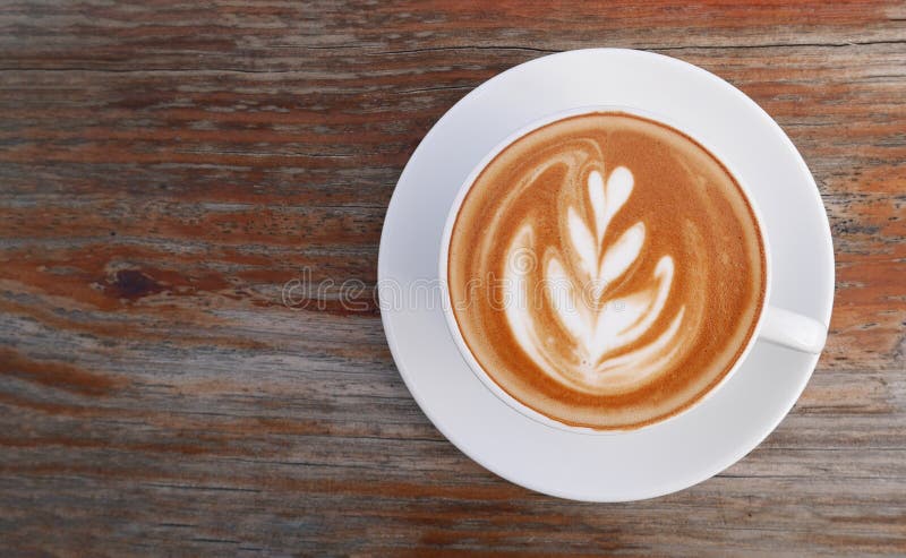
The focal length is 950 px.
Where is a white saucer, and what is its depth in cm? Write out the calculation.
Location: (535, 439)
Edges: (535, 487), (674, 59)
Size in the image = sqrt((674 - 535)^2 + (487 - 59)^2) = 450 px
Actual size ≈ 15.9 cm
Distance from the camera = focal length * actual size / size in the image = 950 * 15.9 / 450 = 33.6 cm
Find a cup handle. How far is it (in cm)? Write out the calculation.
Location: (793, 331)
Edges: (763, 320), (826, 340)
Size in the image = sqrt((826 - 763)^2 + (340 - 320)^2) = 66 px
Actual size ≈ 2.1 cm
Distance from the camera = focal length * actual size / size in the image = 950 * 2.1 / 66 = 30.2 cm
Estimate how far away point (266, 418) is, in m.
0.382
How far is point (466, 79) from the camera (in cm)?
37.5
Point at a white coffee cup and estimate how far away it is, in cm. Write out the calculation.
Location: (765, 323)
Edges: (442, 238), (826, 329)
Size in the image = sqrt((826 - 442)^2 + (329 - 238)^2) = 395 px
Actual size ≈ 12.6 cm
Distance from the camera = focal length * actual size / size in the image = 950 * 12.6 / 395 = 30.3 cm
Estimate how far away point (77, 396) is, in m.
0.390
